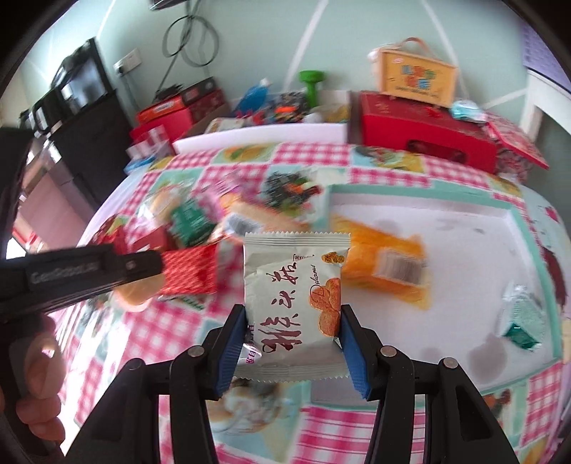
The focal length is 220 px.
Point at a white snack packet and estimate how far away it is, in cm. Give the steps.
Pixel: (292, 273)
Edge pixels: (245, 305), (340, 308)
Size in pixels = √((340 - 245)² + (308 - 305)²) = 95 px
True size ≈ 5.0 cm
Distance from the camera = focal length × true size / size in pixels = 220 × 5.0 / 95 = 11.6 cm
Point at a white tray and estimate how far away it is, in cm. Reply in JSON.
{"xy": [476, 247], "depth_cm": 19.8}
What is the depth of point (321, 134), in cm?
36.5
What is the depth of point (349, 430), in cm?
13.0
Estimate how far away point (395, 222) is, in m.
0.24
